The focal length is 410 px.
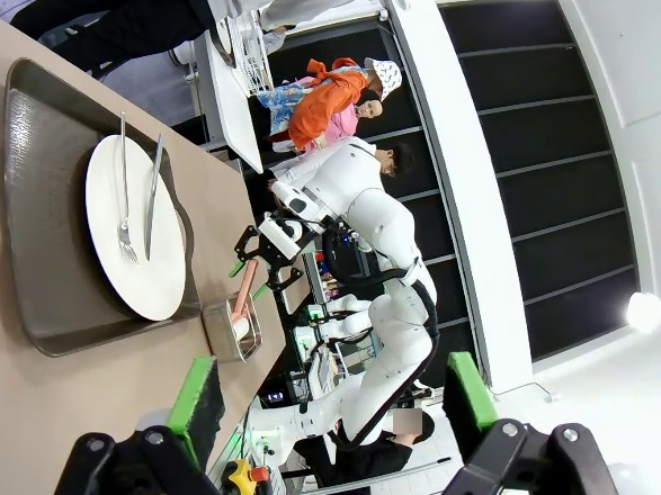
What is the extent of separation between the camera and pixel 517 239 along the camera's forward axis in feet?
14.92

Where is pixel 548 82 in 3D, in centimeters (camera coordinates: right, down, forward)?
(280.7, -212.1, 445.4)

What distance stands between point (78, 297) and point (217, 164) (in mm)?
739

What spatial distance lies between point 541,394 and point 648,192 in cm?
281.5

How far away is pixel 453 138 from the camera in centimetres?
452.6

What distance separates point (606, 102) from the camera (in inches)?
167.50

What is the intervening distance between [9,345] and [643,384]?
5.10 m

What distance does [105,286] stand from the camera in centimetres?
42.6

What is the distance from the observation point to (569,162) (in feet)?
14.68

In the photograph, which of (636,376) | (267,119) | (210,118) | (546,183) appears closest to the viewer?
(210,118)

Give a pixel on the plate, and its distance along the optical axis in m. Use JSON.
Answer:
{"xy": [139, 233], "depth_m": 0.518}

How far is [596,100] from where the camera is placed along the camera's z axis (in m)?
4.42

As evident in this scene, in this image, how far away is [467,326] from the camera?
15.533 feet

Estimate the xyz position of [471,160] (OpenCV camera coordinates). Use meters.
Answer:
(1.644, -1.020, 4.526)

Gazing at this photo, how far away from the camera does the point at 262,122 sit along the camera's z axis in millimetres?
2188

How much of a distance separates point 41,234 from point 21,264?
0.05 meters

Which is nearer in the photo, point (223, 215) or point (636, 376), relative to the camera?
point (223, 215)
